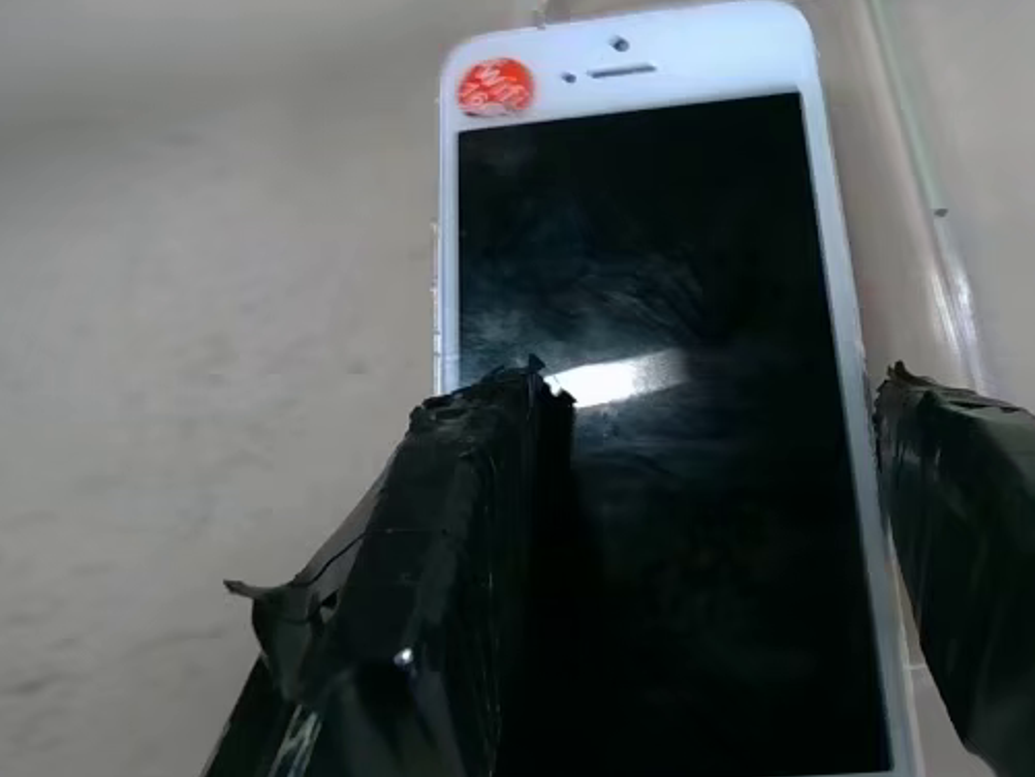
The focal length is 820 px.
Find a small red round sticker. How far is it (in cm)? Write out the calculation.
Location: (494, 87)
Edge pixels: (457, 86), (534, 86)
Apparent size = 534 - 457 = 77 px
Real size ≈ 1.2 cm
Distance from the camera = focal length · real size / apparent size = 820 · 1.2 / 77 = 12.8 cm
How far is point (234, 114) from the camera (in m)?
0.131
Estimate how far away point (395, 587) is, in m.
0.060
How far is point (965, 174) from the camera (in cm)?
12.1
